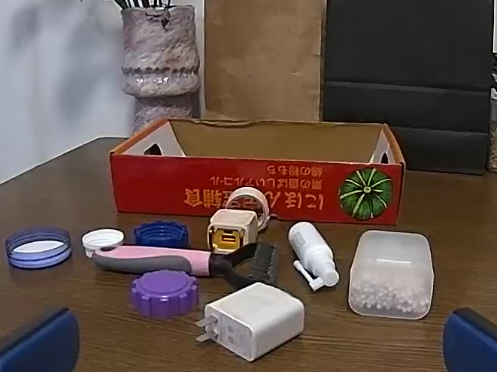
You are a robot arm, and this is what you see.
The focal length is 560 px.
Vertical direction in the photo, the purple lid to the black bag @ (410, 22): up.
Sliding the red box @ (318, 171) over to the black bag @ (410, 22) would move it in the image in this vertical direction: up.
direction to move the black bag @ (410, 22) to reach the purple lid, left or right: left
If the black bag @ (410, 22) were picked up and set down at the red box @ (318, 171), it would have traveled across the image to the left.
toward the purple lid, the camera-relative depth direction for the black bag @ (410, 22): closer
